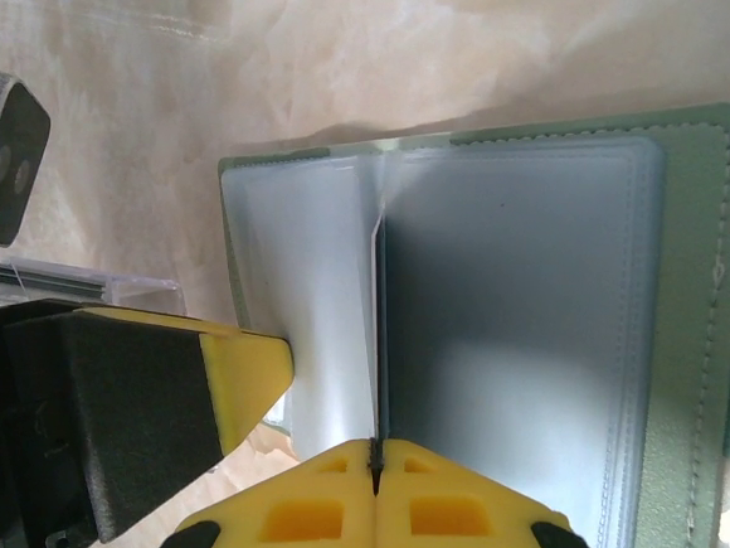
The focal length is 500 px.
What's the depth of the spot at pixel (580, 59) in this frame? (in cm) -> 9.7 cm.
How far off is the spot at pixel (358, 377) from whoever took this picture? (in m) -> 0.149 m from the camera.
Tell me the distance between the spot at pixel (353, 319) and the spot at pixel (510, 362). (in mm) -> Estimated: 50 mm.
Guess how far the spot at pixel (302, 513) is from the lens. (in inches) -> Looks like 2.8 in.
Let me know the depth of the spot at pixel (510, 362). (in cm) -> Maybe 11.3 cm.
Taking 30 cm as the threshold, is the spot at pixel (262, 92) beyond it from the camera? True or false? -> false
